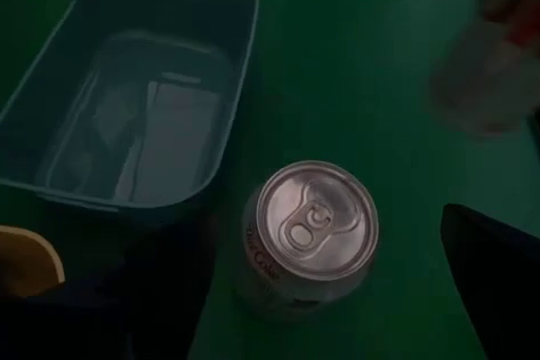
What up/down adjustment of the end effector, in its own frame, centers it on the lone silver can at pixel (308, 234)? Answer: 3.1 cm down.
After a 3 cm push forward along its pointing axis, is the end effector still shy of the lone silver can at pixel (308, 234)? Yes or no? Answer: Yes.
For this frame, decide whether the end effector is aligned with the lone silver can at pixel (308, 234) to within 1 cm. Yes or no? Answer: No.
